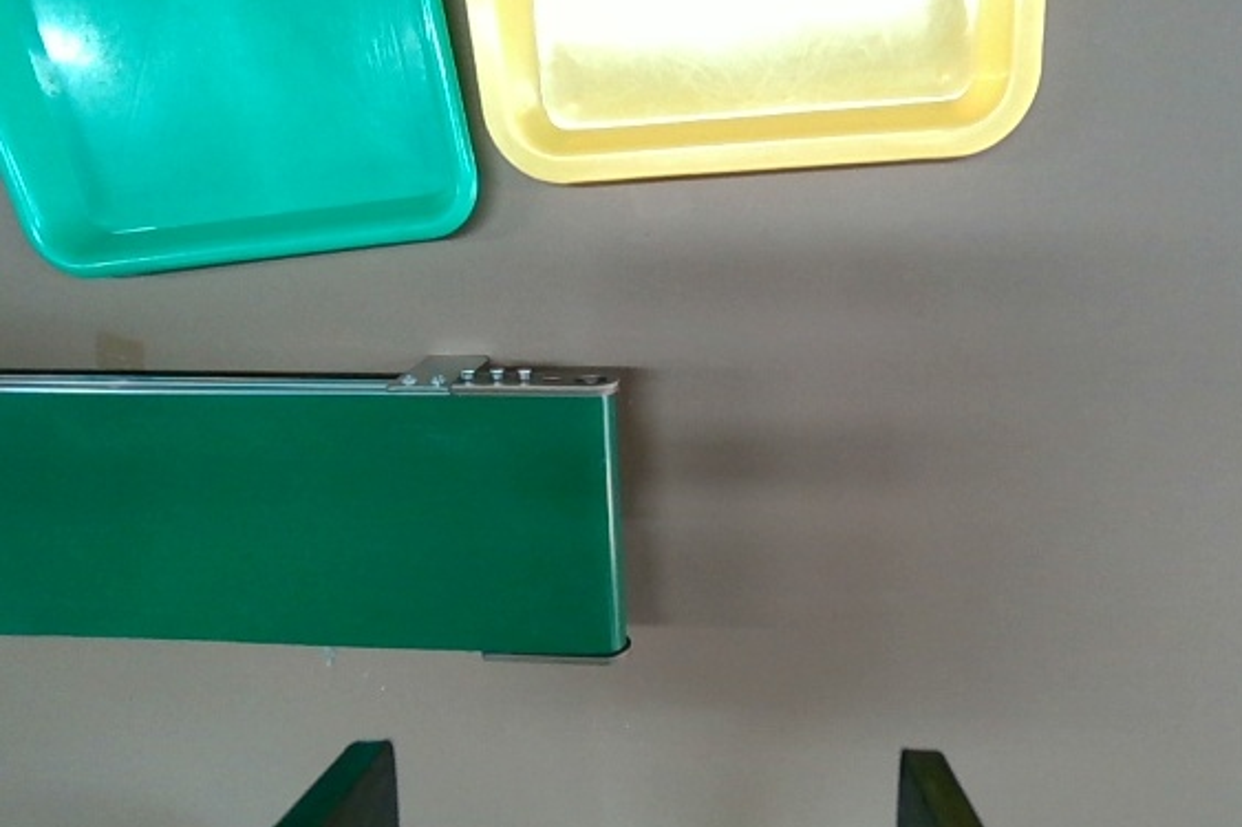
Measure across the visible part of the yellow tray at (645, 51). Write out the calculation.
Physical size ≈ 26.5 cm
Edge pixels: (475, 54), (1040, 54)
Apparent size = 1040 - 475 = 565 px
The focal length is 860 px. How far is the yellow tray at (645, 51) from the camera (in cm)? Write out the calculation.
Distance from the camera = focal length × physical size / apparent size = 860 × 26.5 / 565 = 40.3 cm
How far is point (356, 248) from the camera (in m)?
0.471
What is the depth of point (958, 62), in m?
0.416
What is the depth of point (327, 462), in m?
0.441
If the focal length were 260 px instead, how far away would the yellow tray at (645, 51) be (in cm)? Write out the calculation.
Distance from the camera = focal length × physical size / apparent size = 260 × 26.5 / 565 = 12.2 cm
